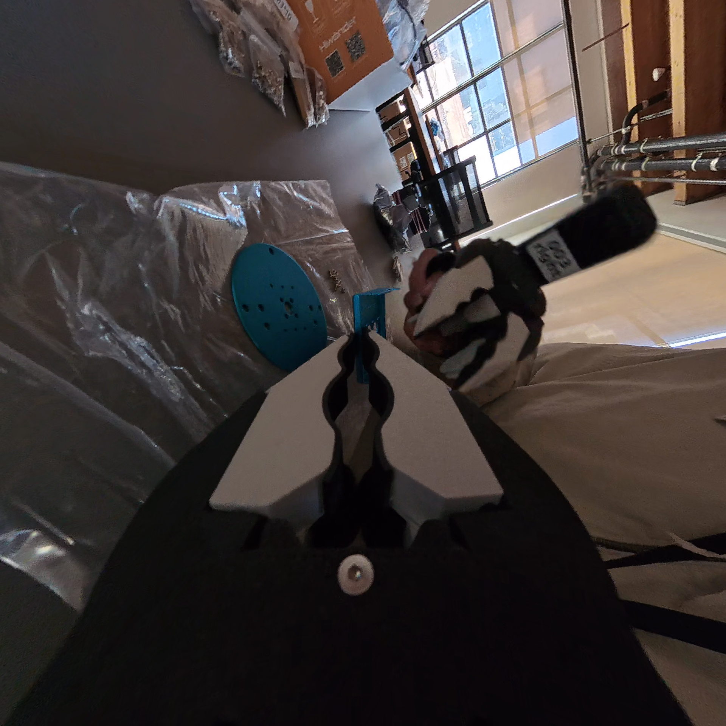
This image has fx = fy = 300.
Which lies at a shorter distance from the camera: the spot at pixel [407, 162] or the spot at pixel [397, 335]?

The spot at pixel [397, 335]

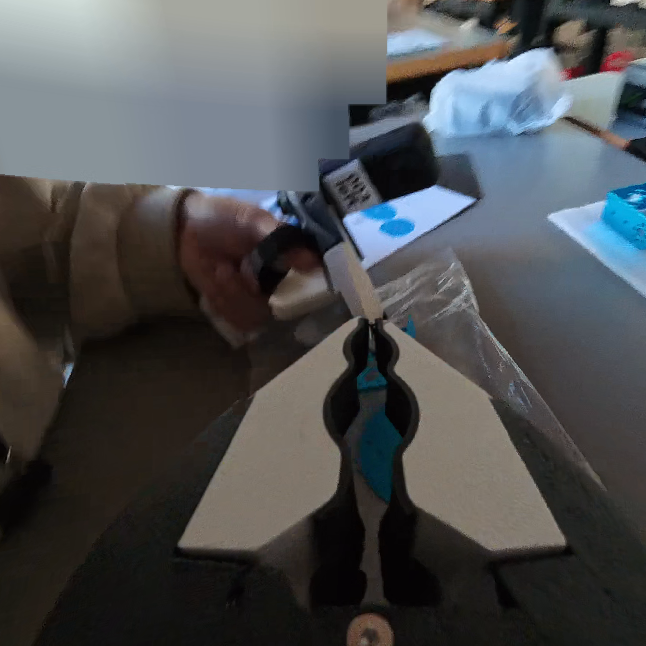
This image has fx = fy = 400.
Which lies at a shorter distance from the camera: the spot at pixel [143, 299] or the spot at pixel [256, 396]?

The spot at pixel [256, 396]

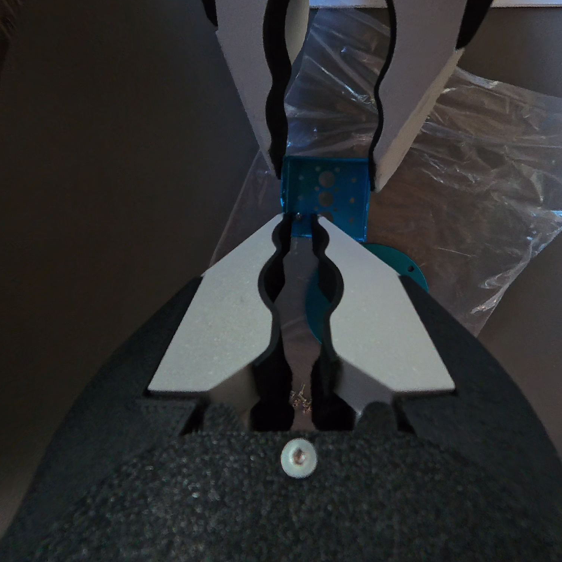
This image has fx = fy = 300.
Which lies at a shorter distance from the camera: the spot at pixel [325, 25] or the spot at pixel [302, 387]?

The spot at pixel [325, 25]

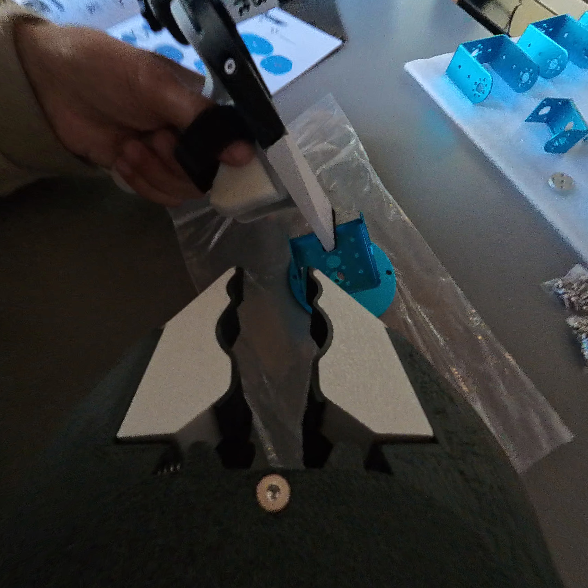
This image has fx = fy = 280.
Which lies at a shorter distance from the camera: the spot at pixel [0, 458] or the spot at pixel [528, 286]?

The spot at pixel [0, 458]

